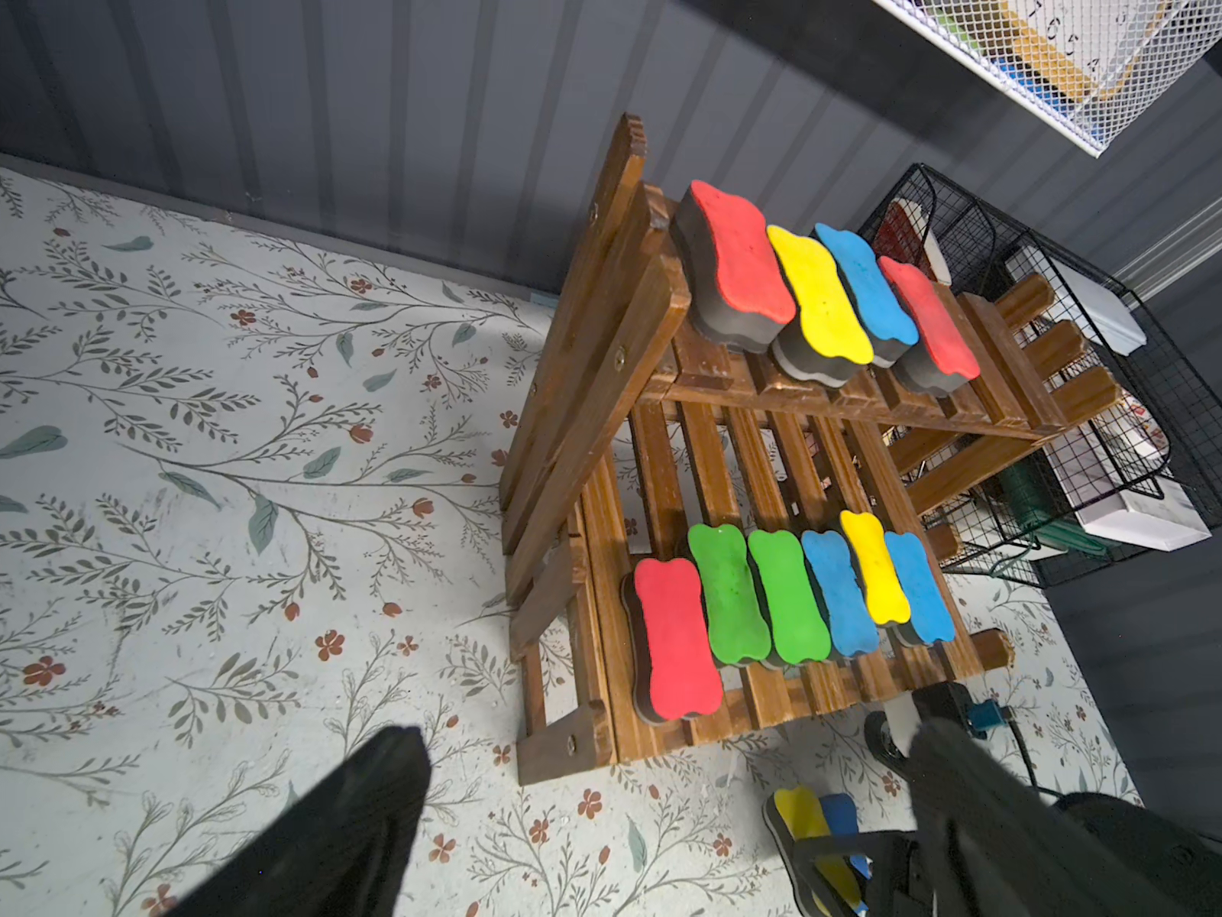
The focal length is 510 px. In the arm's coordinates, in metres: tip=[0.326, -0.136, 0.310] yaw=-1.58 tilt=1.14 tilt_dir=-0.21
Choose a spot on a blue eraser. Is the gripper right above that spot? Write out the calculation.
Blue eraser: pixel (892, 329)
Spot straight below the gripper: (469, 826)
Error right in the image: about 0.111 m
Error up in the image: about 0.158 m
Image right, in the arm's axes = (cos(yaw), sin(yaw)) = (cos(-1.58), sin(-1.58)) = (-0.009, -1.000)
Image up, in the arm's axes = (-sin(yaw), cos(yaw)) = (1.000, -0.009)
Move = error right * image right + error up * image up = 0.111 * (-0.009, -1.000) + 0.158 * (1.000, -0.009) = (0.157, -0.112) m
Target = tip + move = (0.326, -0.136) + (0.157, -0.112) = (0.483, -0.248) m
Distance to move = sqrt(0.157^2 + (-0.112)^2) = 0.193 m
Lined up (within 0.02 m)? 0.193 >= 0.02, so no
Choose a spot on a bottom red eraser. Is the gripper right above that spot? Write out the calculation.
Bottom red eraser: pixel (678, 679)
Spot straight below the gripper: (469, 826)
Error right in the image: about 0.062 m
Error up in the image: about 0.045 m
Image right, in the arm's axes = (cos(yaw), sin(yaw)) = (cos(-1.58), sin(-1.58)) = (-0.009, -1.000)
Image up, in the arm's axes = (-sin(yaw), cos(yaw)) = (1.000, -0.009)
Move = error right * image right + error up * image up = 0.062 * (-0.009, -1.000) + 0.045 * (1.000, -0.009) = (0.044, -0.062) m
Target = tip + move = (0.326, -0.136) + (0.044, -0.062) = (0.370, -0.198) m
Distance to move = sqrt(0.044^2 + (-0.062)^2) = 0.076 m
Lined up (within 0.02 m)? 0.076 >= 0.02, so no
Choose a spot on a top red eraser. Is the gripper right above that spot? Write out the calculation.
Top red eraser: pixel (913, 284)
Spot straight below the gripper: (469, 826)
Error right in the image: about 0.136 m
Error up in the image: about 0.198 m
Image right, in the arm's axes = (cos(yaw), sin(yaw)) = (cos(-1.58), sin(-1.58)) = (-0.009, -1.000)
Image up, in the arm's axes = (-sin(yaw), cos(yaw)) = (1.000, -0.009)
Move = error right * image right + error up * image up = 0.136 * (-0.009, -1.000) + 0.198 * (1.000, -0.009) = (0.197, -0.138) m
Target = tip + move = (0.326, -0.136) + (0.197, -0.138) = (0.523, -0.274) m
Distance to move = sqrt(0.197^2 + (-0.138)^2) = 0.241 m
Lined up (within 0.02 m)? 0.241 >= 0.02, so no
